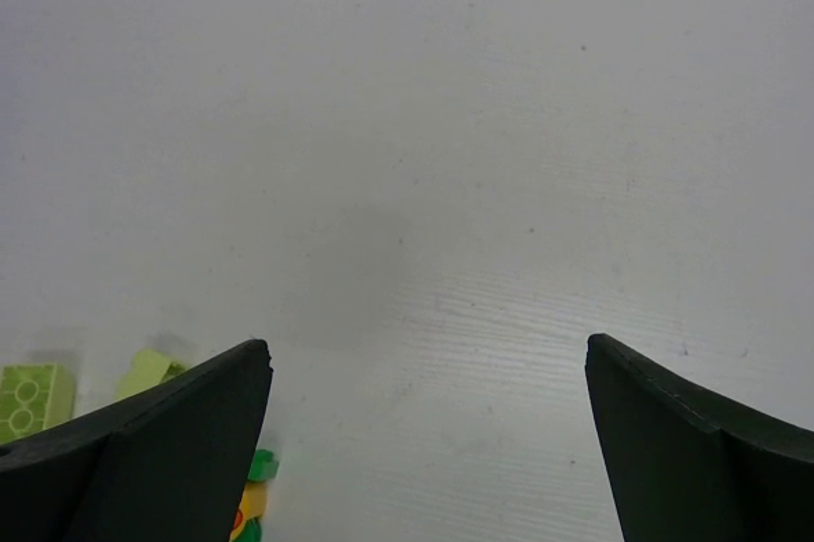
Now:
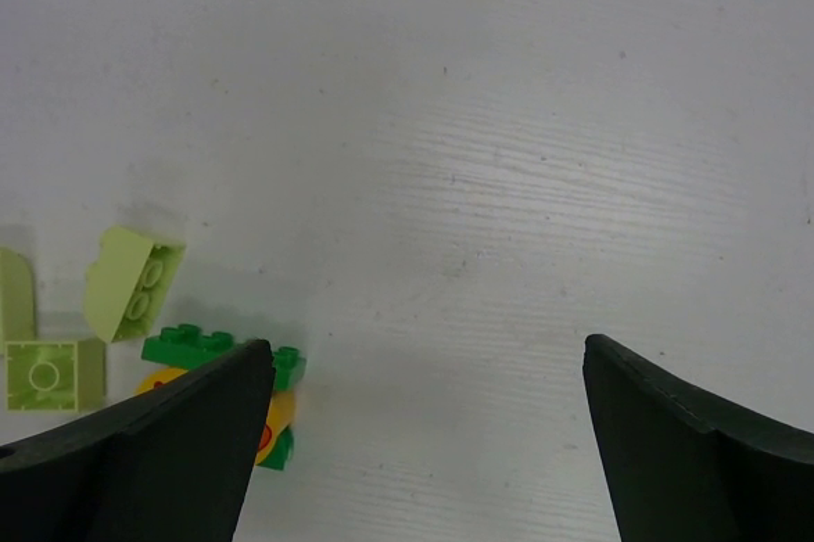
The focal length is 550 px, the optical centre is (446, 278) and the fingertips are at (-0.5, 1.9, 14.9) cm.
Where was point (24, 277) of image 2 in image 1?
[68, 391]
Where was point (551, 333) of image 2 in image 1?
[479, 443]
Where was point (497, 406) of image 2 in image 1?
[435, 506]
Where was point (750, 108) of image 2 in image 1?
[631, 268]
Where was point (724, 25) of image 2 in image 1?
[607, 210]
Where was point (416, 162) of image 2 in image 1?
[376, 307]
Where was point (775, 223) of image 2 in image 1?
[659, 355]
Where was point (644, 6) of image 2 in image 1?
[547, 197]
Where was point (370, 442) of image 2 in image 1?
[327, 536]
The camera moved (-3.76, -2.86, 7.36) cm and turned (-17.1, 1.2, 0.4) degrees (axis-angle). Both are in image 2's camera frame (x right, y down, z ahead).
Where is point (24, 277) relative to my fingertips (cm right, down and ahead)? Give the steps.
In image 1: (68, 391)
Lens distortion: small
Without the rotation = (68, 391) rotated by (17.1, -1.2, -0.4) degrees = (58, 228)
Shift in y = 228 - 277 = -49 px
Pixels from centre = 228 - 278 = -50 px
Depth = (focal length × move down - pixels from centre × move ahead) / shift = (550 × (-2.86) - (-50) × 7.36) / (-49) = (-1573 - (-368)) / (-49) = -1205 / (-49) = 24.6 cm
Right of the camera ≈ -19.2 cm
Down from the camera ≈ 0.0 cm
Offset = (right, down, depth) - fingertips = (-19.2, 0.0, 24.6) - (-0.5, 1.9, 14.9) = (-18.7, -1.9, 9.7) cm
Between the fingers? no
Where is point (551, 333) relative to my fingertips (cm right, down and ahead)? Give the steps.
In image 1: (479, 443)
Lens distortion: small
Without the rotation = (479, 443) rotated by (17.1, -1.2, -0.4) degrees = (467, 274)
Shift in x = 467 - 551 = -84 px
Pixels from centre = 467 - 446 = 21 px
Depth = (focal length × move right - pixels from centre × move ahead) / shift = (550 × (-3.76) - 21 × 7.36) / (-84) = (-2068 - 154.56) / (-84) = -2222.56 / (-84) = 26.5 cm
Right of the camera = (x - centre x) × depth / focal length = (551 - 446) × 26.5 / 550 = 5.1 cm
Down from the camera = (y - centre y) × depth / focal length = (333 - 278) × 26.5 / 550 = 2.6 cm
Offset = (right, down, depth) - fingertips = (5.1, 2.6, 26.5) - (-0.5, 1.9, 14.9) = (5.6, 0.7, 11.6) cm
Between the fingers? no
